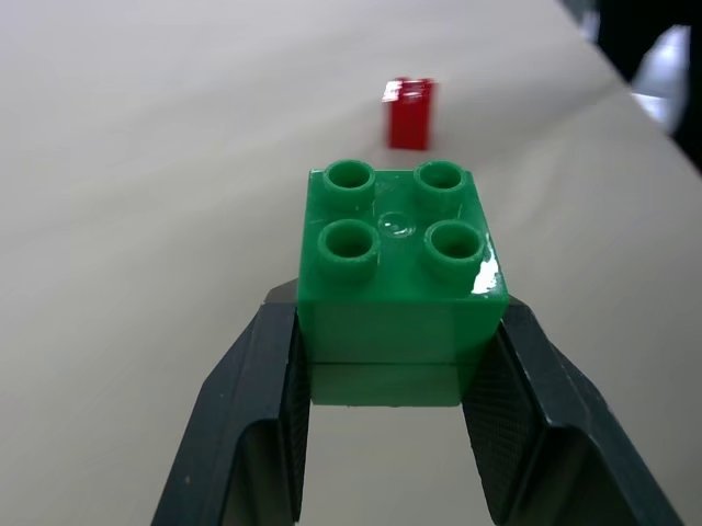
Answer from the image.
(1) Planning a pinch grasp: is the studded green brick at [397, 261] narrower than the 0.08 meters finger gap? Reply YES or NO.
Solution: YES
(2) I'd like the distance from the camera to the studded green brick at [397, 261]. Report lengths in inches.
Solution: 3 inches
